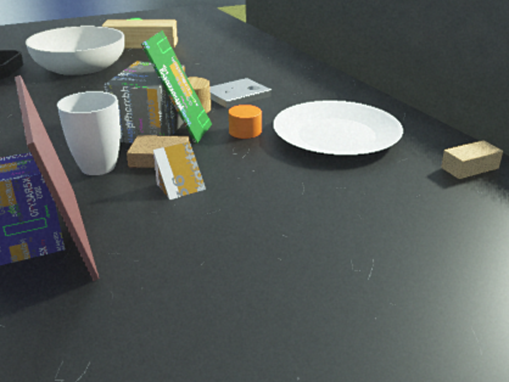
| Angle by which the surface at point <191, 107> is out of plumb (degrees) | 26° |
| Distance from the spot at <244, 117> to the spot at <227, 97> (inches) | 5 in |
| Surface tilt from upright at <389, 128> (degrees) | 67° |
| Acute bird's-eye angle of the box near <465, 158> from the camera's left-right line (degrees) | 24° |
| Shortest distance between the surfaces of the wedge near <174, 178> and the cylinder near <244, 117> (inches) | 5 in |
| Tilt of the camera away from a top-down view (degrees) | 59° |
